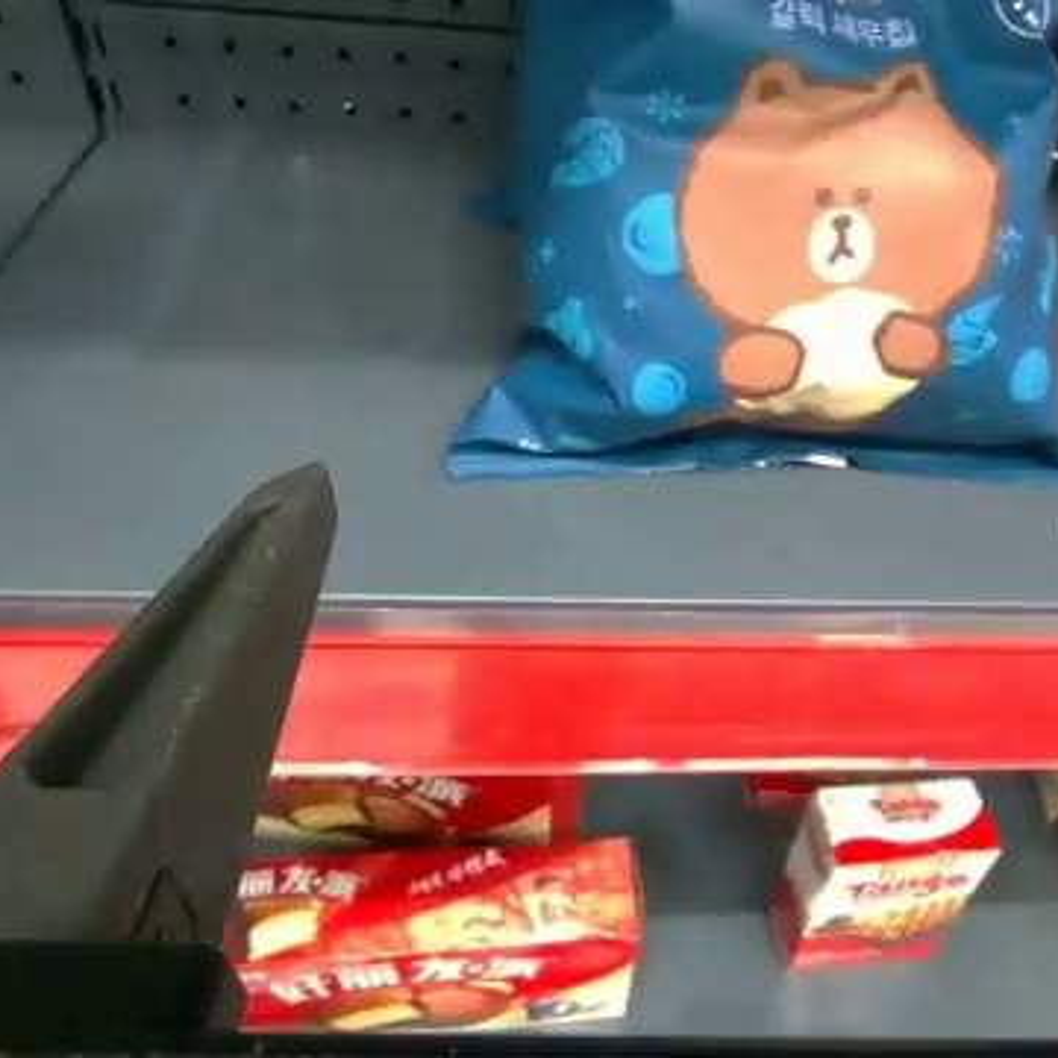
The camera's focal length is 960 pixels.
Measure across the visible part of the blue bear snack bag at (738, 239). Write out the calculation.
Physical span ≈ 16.3 cm
Opposite edges: (524, 239), (1050, 239)
Span in pixels = 1050 - 524 = 526 px
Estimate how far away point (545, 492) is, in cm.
29.7
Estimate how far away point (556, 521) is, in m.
0.290
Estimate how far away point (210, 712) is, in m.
0.085
